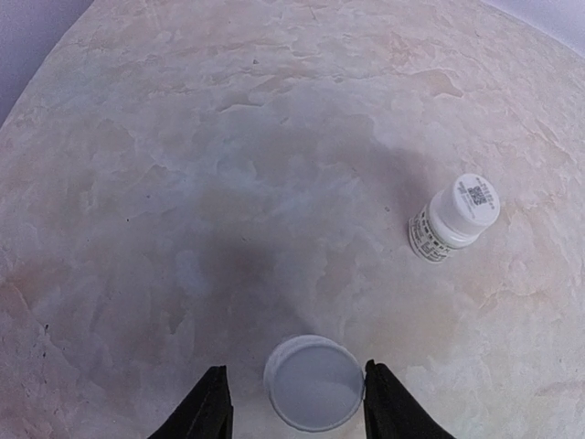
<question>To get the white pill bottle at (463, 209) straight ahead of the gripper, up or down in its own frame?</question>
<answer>up</answer>
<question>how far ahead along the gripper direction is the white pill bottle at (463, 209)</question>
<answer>4.7 centimetres</answer>
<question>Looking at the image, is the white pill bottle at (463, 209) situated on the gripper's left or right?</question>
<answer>right</answer>
